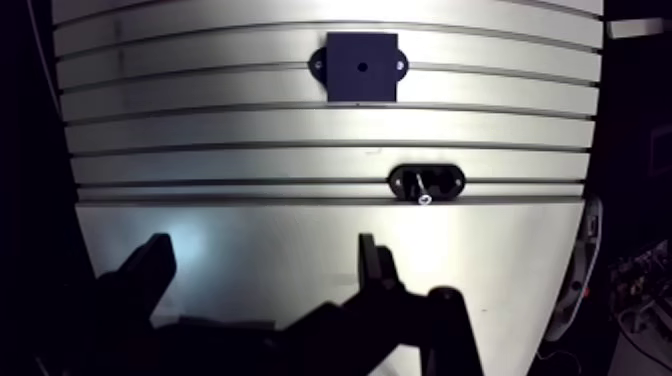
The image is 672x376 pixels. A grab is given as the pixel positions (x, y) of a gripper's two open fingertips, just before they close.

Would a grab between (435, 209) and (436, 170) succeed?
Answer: Yes

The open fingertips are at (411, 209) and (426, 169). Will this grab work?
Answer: Yes

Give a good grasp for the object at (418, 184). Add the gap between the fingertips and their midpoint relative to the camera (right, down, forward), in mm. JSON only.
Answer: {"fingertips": [[433, 174], [434, 206]], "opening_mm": 44, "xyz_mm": [131, -10, 484]}

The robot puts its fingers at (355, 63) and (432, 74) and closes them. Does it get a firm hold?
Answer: No

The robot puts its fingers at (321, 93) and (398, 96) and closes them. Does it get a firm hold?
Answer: Yes

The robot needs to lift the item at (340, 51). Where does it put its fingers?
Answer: [[319, 65], [400, 66]]

